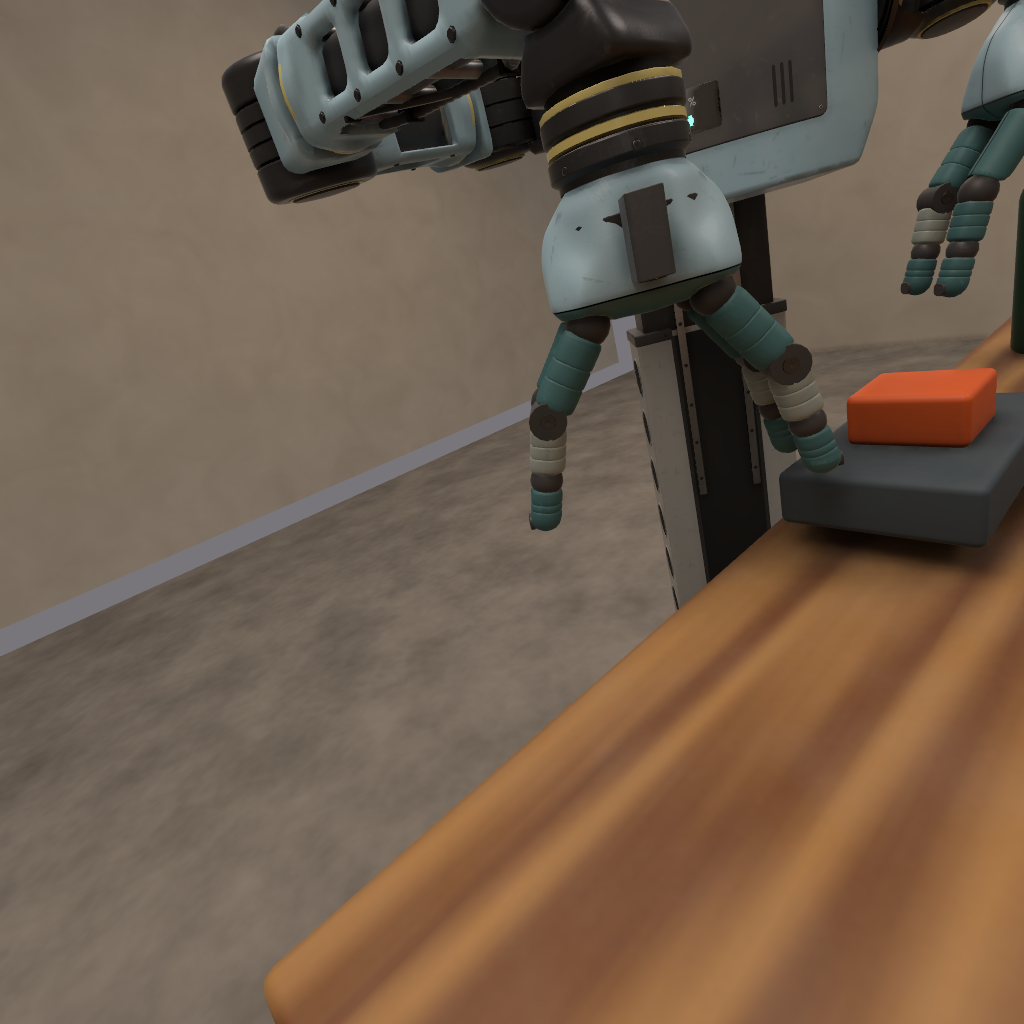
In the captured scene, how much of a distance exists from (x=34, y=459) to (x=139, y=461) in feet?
1.613

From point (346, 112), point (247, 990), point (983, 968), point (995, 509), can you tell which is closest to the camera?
point (983, 968)

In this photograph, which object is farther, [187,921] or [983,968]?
[187,921]

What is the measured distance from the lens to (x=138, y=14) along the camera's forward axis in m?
3.230

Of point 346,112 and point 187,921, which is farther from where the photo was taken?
point 187,921

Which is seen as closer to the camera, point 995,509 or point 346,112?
point 995,509

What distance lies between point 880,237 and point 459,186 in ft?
10.118

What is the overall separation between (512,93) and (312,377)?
3814 millimetres

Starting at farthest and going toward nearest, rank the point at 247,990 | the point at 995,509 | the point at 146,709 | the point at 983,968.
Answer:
the point at 146,709
the point at 247,990
the point at 995,509
the point at 983,968

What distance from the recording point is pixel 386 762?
4.824ft

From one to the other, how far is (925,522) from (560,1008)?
0.244m

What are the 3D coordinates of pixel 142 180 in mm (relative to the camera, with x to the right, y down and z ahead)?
(-2141, -1921, 3335)

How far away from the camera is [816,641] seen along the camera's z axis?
248 mm

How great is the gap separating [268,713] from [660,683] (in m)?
1.844

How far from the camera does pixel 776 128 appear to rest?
581 mm

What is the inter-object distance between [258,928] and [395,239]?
434.9 centimetres

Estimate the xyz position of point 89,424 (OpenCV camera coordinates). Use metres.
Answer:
(-2.438, -0.505, 3.321)

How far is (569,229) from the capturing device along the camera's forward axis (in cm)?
23.9

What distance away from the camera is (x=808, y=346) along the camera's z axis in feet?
14.307

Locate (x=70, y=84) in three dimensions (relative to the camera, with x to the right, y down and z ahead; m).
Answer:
(-2.366, -2.291, 3.085)

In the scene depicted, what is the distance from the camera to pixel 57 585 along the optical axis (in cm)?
332.1

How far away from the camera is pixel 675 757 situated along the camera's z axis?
211 mm

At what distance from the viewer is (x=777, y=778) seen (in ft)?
0.631
